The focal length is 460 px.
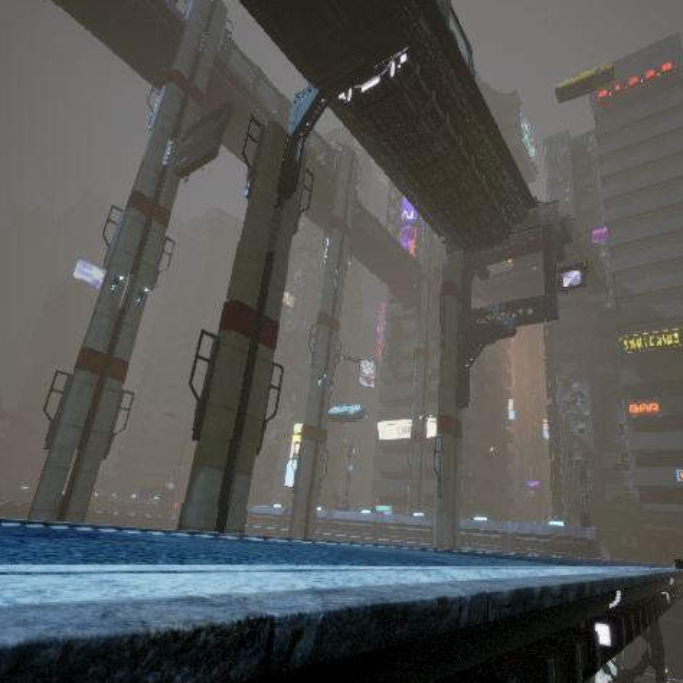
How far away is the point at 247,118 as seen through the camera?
36.7m

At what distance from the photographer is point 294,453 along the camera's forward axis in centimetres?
3172

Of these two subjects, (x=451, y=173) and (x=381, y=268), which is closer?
(x=451, y=173)

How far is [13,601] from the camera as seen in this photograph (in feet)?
3.54

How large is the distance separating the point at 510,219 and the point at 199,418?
1949 cm

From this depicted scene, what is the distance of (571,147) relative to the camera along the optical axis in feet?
187

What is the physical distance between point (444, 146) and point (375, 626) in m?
21.4

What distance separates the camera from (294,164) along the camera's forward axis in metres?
18.0

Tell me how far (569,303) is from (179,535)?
51.4m

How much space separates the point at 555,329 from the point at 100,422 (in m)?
43.4

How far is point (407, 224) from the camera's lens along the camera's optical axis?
63603mm

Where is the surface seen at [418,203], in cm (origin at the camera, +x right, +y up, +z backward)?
(421, 737, -2511)

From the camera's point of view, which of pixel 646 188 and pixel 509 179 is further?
pixel 646 188

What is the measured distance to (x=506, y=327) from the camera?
89.6 ft

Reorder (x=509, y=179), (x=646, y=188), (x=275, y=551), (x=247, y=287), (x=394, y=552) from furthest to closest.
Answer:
(x=646, y=188), (x=509, y=179), (x=247, y=287), (x=394, y=552), (x=275, y=551)

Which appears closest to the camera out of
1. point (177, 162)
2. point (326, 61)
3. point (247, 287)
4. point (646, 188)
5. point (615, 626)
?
point (615, 626)

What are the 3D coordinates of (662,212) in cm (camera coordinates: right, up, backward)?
(3197, 1277, -4509)

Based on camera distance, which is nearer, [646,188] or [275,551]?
[275,551]

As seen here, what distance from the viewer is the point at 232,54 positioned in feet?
125

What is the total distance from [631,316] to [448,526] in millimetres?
31209

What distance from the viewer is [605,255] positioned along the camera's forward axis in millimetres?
49721

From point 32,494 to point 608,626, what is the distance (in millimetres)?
92204

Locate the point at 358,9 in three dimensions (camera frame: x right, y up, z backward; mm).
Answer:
(618, 11414, -16508)
